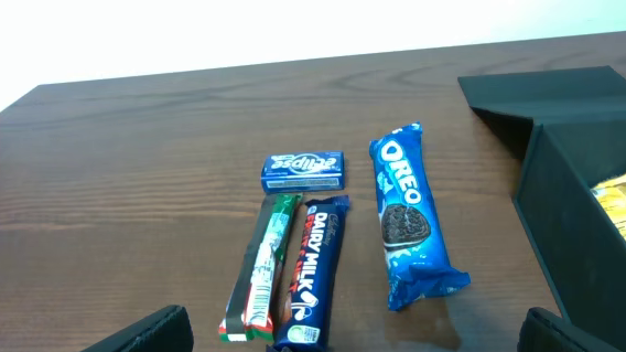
Distance from the fingertips to the dark blue wrapper at pixel (x=301, y=337): 14.2 centimetres.
The straight-line distance between the gripper tips and the Oreo packet at pixel (x=423, y=277) is 14.2 centimetres.
